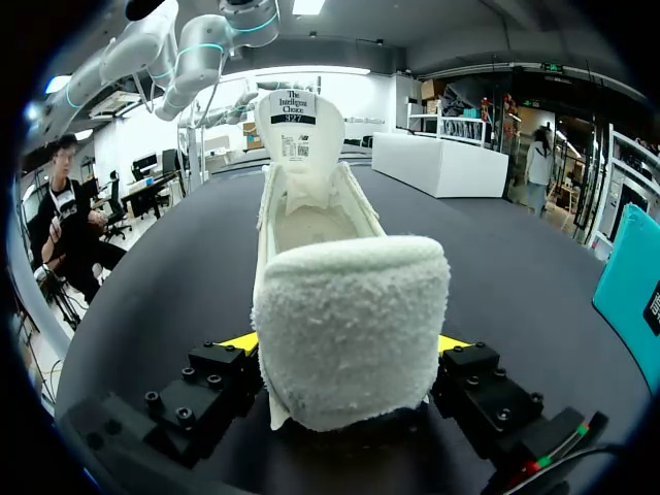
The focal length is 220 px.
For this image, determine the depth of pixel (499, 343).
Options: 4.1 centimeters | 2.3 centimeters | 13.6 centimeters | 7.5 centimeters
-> 13.6 centimeters
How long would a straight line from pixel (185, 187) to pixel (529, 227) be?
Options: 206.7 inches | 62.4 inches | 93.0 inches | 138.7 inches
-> 93.0 inches
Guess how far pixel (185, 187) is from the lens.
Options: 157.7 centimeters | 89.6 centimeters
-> 157.7 centimeters
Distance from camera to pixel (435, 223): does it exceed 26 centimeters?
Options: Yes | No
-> Yes
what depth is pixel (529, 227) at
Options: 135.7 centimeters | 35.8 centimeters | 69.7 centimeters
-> 35.8 centimeters
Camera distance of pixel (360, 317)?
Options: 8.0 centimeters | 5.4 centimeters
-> 5.4 centimeters
